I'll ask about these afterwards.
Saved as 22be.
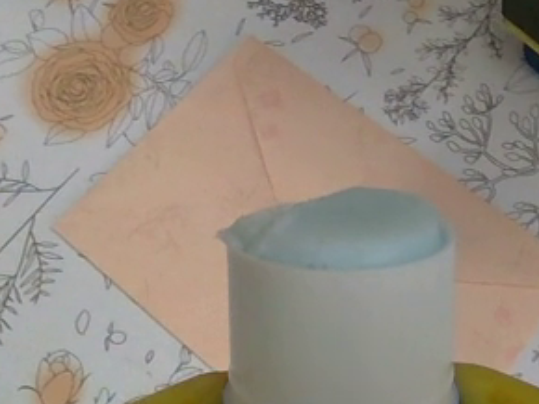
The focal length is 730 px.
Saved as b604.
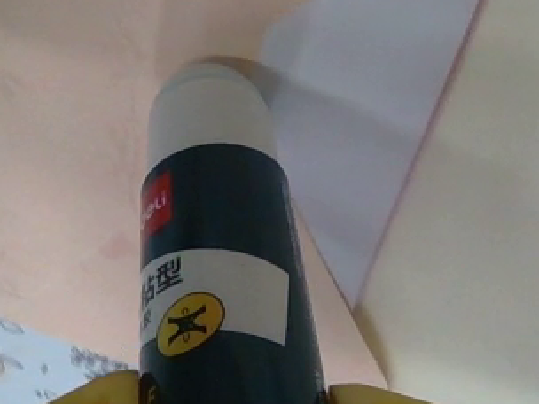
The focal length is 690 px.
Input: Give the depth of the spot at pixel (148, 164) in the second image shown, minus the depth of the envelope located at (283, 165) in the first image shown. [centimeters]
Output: -16.2 centimeters
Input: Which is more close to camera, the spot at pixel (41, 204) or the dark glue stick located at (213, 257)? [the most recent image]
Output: the dark glue stick located at (213, 257)
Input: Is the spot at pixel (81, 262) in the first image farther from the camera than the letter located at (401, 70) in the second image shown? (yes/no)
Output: yes
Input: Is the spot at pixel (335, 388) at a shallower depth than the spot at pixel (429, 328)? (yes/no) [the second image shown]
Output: yes
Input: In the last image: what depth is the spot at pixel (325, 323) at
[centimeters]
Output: 15.4 centimeters
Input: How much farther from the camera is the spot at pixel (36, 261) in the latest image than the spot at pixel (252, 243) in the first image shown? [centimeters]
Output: 9.6 centimeters
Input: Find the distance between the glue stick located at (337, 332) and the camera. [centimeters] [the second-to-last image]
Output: 6.5 centimeters
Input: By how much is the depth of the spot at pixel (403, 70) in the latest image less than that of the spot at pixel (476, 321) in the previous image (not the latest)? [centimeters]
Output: 13.4 centimeters
